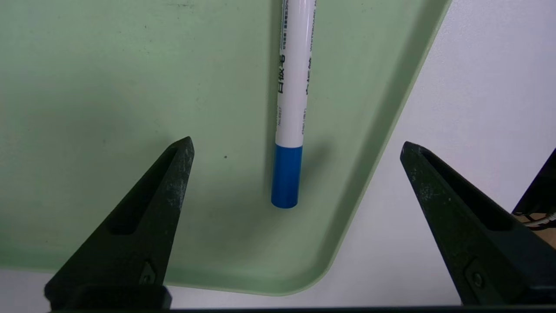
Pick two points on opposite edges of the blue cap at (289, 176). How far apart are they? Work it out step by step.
True size ~ 1.5 cm
Edges: (273, 175), (299, 178)
Size in the image = sqrt((299 - 273)**2 + (178 - 175)**2) = 26 px
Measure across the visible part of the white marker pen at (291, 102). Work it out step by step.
True size ~ 1.5 cm
Edges: (277, 102), (306, 104)
Size in the image = sqrt((306 - 277)**2 + (104 - 102)**2) = 29 px
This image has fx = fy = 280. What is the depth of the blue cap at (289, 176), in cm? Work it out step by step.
Distance from the camera = focal length * true size / size in the image = 280 * 1.5 / 26 = 16.2 cm
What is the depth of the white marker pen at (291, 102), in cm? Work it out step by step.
Distance from the camera = focal length * true size / size in the image = 280 * 1.5 / 29 = 14.5 cm
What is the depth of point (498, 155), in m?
0.192
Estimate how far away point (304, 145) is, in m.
0.168
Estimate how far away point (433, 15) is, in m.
0.145
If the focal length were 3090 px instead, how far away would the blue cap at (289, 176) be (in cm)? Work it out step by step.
Distance from the camera = focal length * true size / size in the image = 3090 * 1.5 / 26 = 178.3 cm
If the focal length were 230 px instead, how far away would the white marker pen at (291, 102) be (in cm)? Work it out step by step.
Distance from the camera = focal length * true size / size in the image = 230 * 1.5 / 29 = 11.9 cm
